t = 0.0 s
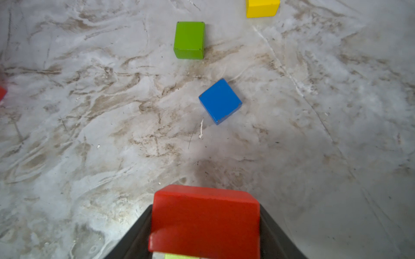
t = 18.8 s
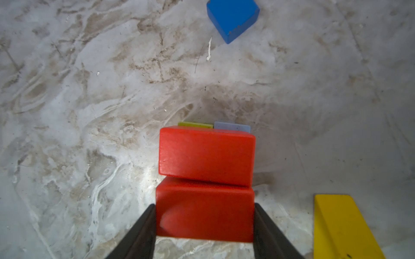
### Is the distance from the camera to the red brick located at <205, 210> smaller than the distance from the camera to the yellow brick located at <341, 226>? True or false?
True.

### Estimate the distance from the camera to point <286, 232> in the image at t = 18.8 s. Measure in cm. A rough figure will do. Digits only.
13

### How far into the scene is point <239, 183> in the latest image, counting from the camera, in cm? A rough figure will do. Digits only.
9

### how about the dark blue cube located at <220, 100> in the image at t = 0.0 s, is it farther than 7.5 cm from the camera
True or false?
True.

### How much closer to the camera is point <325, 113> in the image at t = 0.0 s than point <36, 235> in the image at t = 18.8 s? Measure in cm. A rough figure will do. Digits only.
3

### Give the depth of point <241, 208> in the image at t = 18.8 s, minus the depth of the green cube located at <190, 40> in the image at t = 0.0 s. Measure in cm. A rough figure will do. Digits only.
-6

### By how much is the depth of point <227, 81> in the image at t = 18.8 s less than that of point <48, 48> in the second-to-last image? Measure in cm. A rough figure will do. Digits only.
5

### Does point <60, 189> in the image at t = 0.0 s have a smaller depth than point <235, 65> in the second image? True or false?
False.

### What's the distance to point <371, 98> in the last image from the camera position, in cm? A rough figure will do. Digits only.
12

